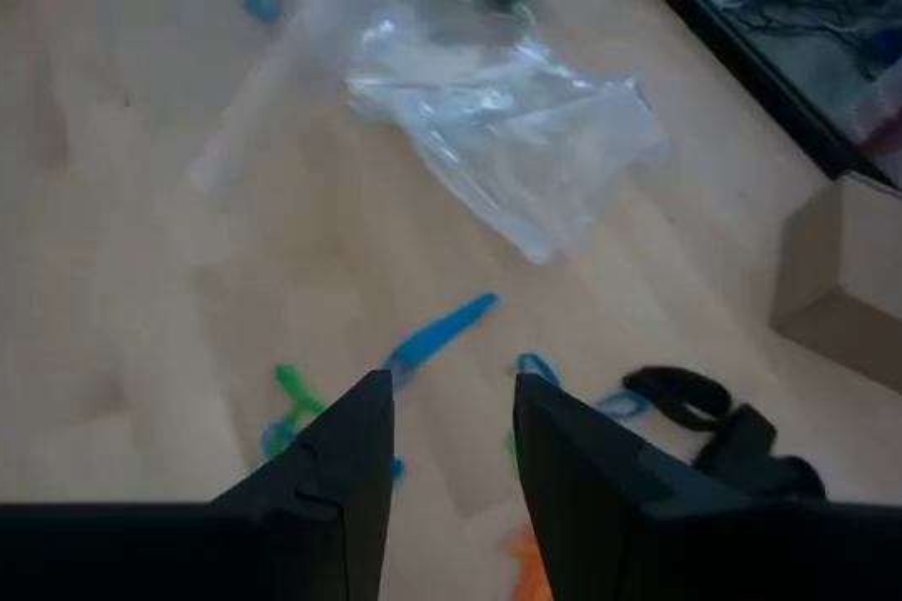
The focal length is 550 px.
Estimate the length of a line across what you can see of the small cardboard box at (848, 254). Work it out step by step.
Physical size ≈ 12.1 cm
Endpoints: (848, 176), (848, 366)
Apparent size = 366 − 176 = 190 px
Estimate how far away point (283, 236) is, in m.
0.317
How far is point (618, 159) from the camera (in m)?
0.393
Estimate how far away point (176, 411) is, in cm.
26.1
